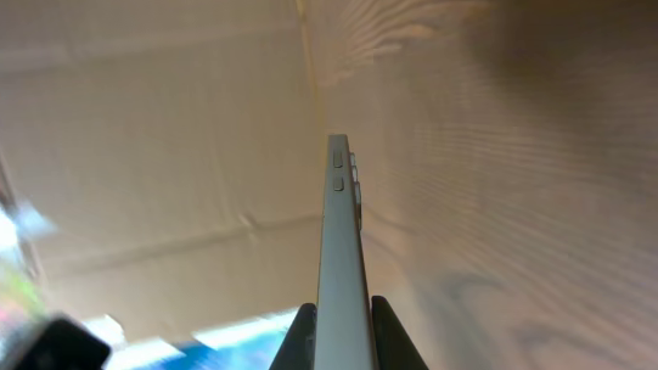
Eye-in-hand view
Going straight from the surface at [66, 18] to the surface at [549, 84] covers 30.7 in.
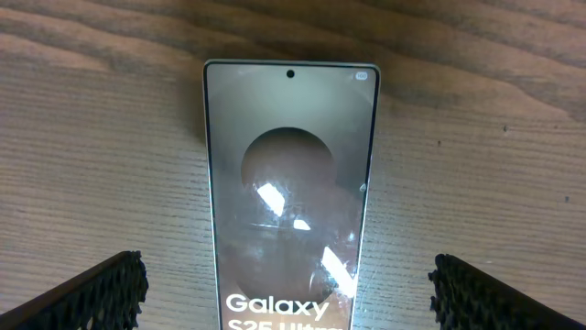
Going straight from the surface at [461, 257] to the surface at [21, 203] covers 9.7 in.
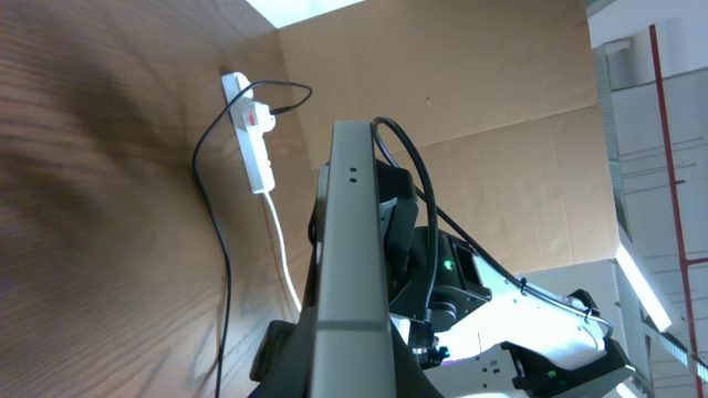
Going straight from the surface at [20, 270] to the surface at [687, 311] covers 179.9 in.
